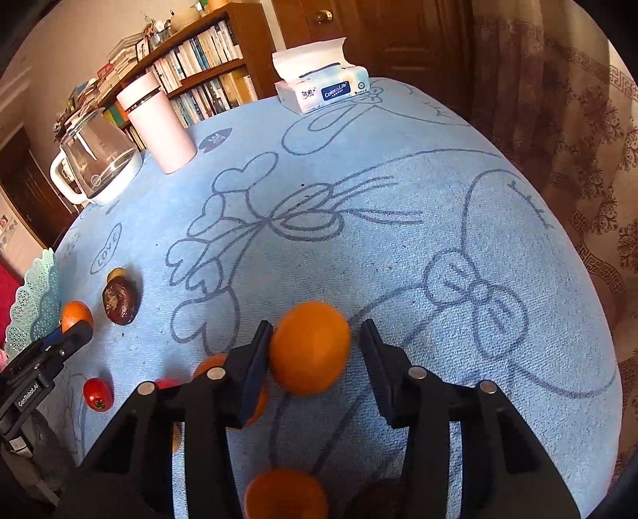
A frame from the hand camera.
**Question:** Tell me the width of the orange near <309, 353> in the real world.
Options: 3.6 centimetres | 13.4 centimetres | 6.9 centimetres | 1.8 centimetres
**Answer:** 3.6 centimetres

